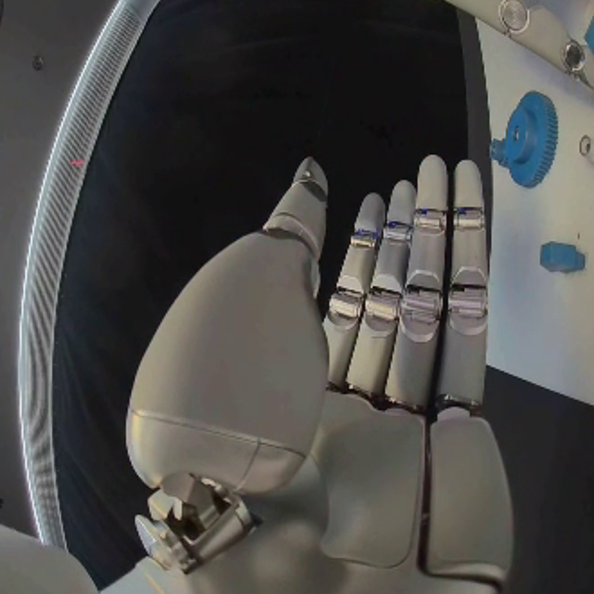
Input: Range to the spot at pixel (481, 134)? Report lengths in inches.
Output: 8.7 inches.
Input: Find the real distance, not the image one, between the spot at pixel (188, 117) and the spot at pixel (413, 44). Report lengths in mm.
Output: 774 millimetres.
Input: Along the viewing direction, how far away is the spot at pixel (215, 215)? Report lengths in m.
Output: 0.681 metres.
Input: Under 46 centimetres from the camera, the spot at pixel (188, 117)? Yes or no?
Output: No.
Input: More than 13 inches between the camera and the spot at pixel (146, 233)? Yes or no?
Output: Yes.
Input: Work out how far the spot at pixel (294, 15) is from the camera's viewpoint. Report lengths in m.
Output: 0.594 metres.
